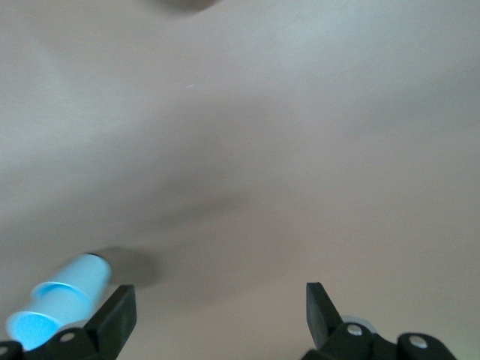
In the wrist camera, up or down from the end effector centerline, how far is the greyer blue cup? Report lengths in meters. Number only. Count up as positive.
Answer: -0.113
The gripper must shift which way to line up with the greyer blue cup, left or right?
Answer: left
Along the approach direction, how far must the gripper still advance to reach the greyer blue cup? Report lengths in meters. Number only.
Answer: 0.188
